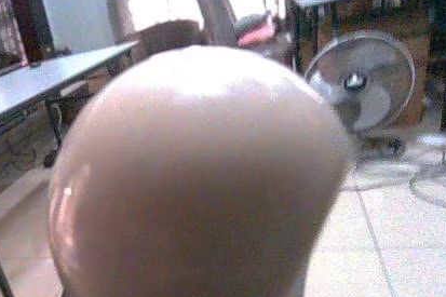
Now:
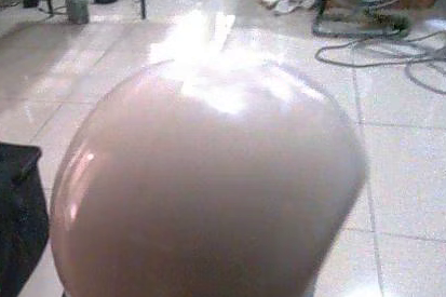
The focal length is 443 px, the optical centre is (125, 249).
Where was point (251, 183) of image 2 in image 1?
moved
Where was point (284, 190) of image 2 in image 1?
moved
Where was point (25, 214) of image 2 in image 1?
out of view
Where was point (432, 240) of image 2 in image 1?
out of view
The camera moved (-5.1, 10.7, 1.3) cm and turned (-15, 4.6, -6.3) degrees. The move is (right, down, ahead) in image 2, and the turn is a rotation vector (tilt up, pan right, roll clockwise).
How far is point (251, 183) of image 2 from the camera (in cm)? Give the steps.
Same point in image 1: it moved, so can't triangulate
Estimated depth ≈ 5.1 cm
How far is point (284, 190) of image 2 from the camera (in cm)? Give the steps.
Same point in image 1: it moved, so can't triangulate
Estimated depth ≈ 5.2 cm
